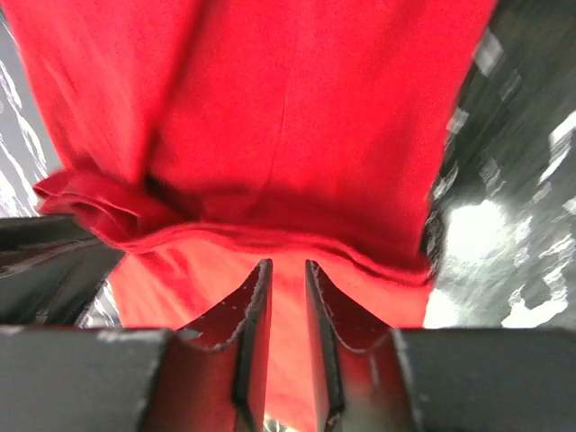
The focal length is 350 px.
Query: Work out how far the red hem seen at 271,238 is from the camera's viewpoint.
1: 32.4 cm
2: 5.1 cm
3: 9.4 cm
4: 17.5 cm
Result: 4: 17.5 cm
Query: Depth reading at the spot at 169,103?
1: 29.4 cm
2: 17.7 cm
3: 10.6 cm
4: 6.4 cm
Result: 2: 17.7 cm
Query: Compute the norm of the vector from the red hem seen at 271,238 to the spot at 169,103.
1: 17.6 cm
2: 8.5 cm
Result: 2: 8.5 cm
Query: So how far away from us is the spot at 114,310 in this picture?
1: 41.0 cm
2: 23.5 cm
Result: 1: 41.0 cm
